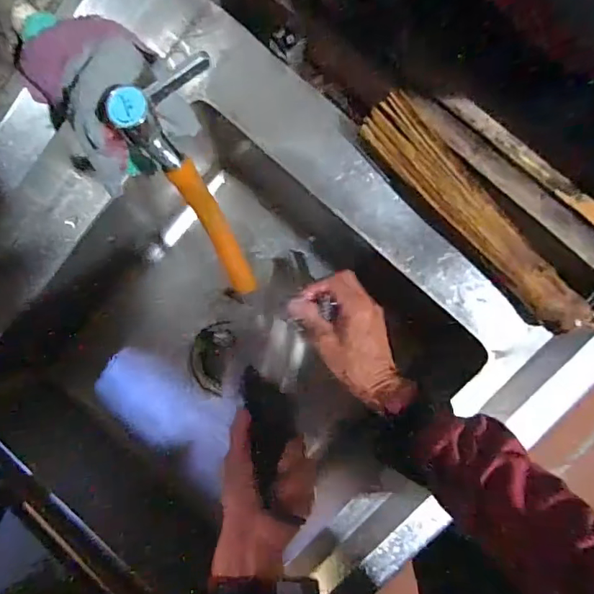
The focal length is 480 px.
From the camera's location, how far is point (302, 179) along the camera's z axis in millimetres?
516

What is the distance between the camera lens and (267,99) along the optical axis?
1.684 feet

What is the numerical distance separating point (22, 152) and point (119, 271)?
0.271m

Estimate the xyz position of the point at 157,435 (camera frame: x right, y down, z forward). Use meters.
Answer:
(-0.221, 0.219, 0.707)

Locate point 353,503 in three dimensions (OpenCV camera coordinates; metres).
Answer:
(0.058, 0.225, 0.510)

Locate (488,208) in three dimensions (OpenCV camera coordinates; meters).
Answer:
(0.167, -0.076, 0.479)

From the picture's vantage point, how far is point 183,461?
709 millimetres

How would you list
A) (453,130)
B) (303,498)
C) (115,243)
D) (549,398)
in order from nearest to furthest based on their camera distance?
(303,498) < (453,130) < (549,398) < (115,243)

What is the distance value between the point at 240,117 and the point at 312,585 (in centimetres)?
49.3

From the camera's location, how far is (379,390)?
1.443 feet

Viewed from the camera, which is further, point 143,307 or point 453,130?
point 143,307

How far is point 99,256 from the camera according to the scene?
0.665m

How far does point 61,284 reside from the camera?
24.80 inches

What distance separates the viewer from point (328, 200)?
51.8cm

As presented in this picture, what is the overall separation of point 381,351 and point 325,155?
0.205 m

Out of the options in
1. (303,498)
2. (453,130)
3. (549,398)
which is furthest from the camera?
(549,398)

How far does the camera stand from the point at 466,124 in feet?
1.590

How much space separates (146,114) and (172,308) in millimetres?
445

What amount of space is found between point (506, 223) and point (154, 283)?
48.1cm

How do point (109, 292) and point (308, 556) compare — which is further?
point (109, 292)

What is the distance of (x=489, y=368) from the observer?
513 millimetres

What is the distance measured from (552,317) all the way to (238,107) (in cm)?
36.6
